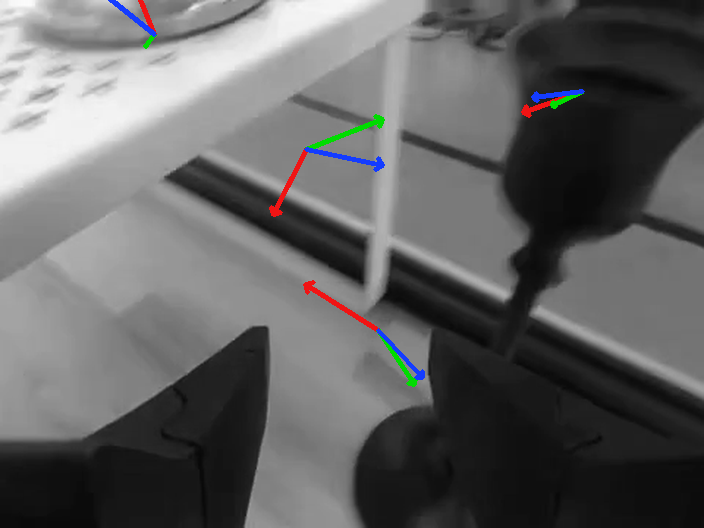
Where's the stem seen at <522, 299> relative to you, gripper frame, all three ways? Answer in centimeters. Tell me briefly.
The fingertips need to go 3.5 cm to the right, 1.4 cm up and 0.4 cm back.
